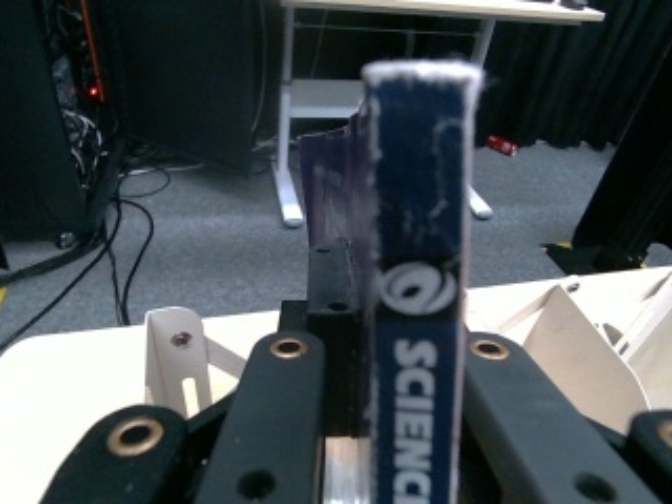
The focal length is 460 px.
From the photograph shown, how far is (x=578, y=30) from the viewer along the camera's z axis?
2048 mm

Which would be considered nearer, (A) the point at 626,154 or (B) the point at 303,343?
(B) the point at 303,343

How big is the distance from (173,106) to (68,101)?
1.179 feet

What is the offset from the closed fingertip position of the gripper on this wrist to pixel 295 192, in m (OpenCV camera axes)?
(-0.158, -0.228, 1.566)

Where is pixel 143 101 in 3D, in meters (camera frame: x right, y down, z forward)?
(-0.737, -0.575, 1.711)

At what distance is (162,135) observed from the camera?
5.753 feet

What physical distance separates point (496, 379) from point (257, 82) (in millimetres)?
1809

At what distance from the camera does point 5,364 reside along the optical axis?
360mm

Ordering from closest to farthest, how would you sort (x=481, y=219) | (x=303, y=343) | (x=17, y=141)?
(x=303, y=343) → (x=17, y=141) → (x=481, y=219)

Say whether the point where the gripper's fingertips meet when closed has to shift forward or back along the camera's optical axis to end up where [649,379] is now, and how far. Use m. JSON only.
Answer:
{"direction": "forward", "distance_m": 0.230}

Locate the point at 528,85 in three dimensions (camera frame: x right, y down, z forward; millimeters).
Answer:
(906, -790, 2184)

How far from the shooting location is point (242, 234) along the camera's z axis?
5.056ft

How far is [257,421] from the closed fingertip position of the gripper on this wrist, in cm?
5.8

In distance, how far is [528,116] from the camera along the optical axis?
2256 millimetres

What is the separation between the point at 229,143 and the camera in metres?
1.598

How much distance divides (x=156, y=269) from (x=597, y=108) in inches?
89.83

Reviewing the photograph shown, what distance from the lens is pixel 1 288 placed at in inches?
48.00

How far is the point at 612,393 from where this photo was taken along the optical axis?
0.808 feet

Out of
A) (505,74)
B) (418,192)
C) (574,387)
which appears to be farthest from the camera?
(505,74)

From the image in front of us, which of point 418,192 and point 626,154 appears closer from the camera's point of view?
point 418,192

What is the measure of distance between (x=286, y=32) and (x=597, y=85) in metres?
1.616

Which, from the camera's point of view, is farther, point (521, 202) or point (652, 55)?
point (652, 55)

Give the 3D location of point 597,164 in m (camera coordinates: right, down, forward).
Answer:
(1.310, -0.438, 2.330)

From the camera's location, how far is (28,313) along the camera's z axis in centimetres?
117.0

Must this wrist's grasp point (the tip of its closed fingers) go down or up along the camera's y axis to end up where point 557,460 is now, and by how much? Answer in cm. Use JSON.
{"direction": "down", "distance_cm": 1.7}

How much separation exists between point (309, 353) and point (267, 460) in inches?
0.93

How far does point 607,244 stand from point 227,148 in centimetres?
130.5
